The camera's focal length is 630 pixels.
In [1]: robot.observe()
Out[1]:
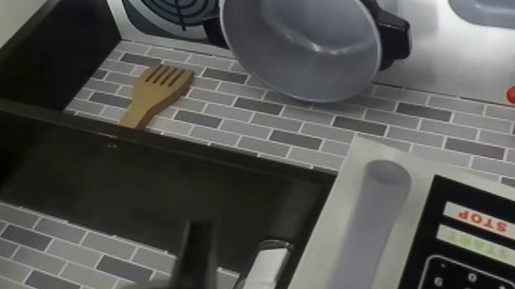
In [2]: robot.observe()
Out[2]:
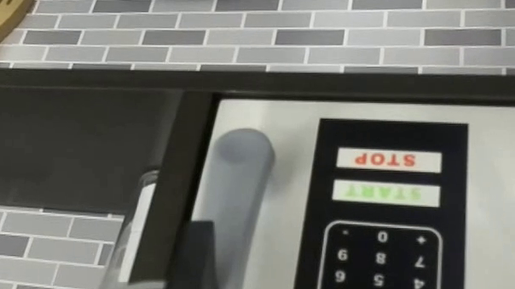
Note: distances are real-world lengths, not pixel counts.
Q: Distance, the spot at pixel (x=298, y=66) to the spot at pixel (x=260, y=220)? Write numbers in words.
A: twenty centimetres
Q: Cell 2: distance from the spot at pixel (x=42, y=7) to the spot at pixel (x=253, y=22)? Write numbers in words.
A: sixteen centimetres
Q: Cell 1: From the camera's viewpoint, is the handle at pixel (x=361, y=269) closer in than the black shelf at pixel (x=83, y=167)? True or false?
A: true
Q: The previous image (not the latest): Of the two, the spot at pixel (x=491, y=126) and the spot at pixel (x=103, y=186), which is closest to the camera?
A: the spot at pixel (x=103, y=186)
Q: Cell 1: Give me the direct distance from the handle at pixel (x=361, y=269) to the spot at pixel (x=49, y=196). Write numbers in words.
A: twenty-nine centimetres
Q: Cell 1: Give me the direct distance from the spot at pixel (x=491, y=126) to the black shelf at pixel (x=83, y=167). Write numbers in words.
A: thirty-one centimetres
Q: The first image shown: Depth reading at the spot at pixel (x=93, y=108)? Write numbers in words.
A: fifty-eight centimetres
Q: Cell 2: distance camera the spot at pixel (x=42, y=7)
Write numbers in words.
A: forty-six centimetres
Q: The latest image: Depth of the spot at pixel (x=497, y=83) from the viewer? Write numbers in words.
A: twenty centimetres
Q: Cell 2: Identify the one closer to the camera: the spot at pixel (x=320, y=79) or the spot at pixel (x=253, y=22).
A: the spot at pixel (x=320, y=79)
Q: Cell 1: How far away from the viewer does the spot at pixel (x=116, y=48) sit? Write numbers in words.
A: sixty-three centimetres
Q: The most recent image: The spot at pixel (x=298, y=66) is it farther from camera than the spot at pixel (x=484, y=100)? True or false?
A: true
